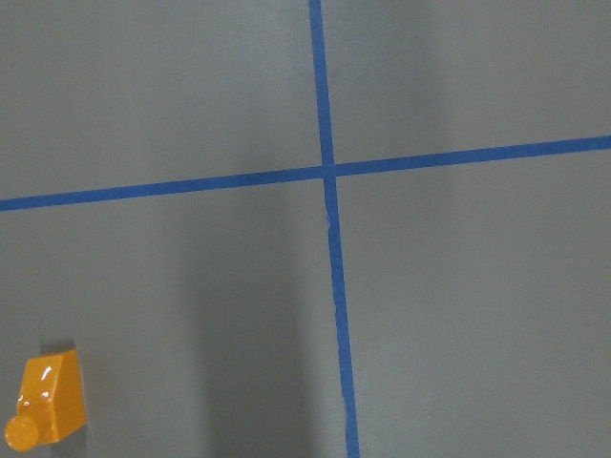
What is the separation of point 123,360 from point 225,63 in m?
0.264

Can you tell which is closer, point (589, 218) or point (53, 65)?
point (589, 218)

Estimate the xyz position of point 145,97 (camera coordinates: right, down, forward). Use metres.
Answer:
(-0.137, -0.110, 0.375)

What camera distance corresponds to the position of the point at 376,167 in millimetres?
354

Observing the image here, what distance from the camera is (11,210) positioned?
15.15 inches

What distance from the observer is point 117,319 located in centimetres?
37.3

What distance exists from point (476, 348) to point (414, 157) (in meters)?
0.157

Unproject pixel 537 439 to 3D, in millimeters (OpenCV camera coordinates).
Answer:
(177, 163, 338)

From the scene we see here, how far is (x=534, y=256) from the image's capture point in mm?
342

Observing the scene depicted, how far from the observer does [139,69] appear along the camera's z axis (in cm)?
37.6

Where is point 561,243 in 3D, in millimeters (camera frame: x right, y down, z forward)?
(197, 13, 340)

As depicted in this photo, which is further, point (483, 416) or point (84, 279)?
point (84, 279)

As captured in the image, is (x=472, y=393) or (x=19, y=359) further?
(x=19, y=359)

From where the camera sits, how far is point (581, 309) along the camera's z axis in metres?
0.337

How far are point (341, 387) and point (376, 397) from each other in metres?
0.029

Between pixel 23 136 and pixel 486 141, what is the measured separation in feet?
1.282

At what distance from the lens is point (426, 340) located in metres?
0.348

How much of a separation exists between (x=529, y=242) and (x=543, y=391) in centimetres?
11.5

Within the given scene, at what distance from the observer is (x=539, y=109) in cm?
34.3

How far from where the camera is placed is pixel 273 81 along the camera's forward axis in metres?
0.364

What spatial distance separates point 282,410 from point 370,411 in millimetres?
71
